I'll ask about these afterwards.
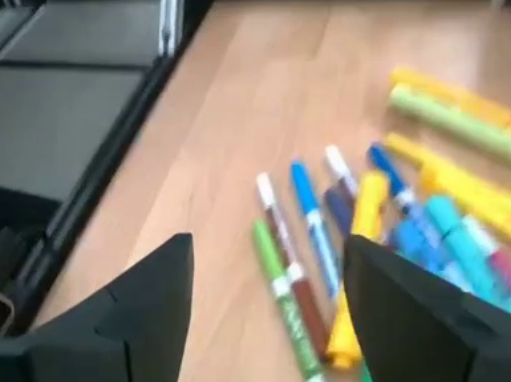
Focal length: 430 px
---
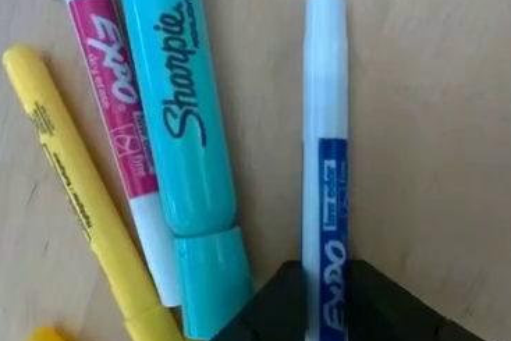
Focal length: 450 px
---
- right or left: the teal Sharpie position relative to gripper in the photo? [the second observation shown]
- left
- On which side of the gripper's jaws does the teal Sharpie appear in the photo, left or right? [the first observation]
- right
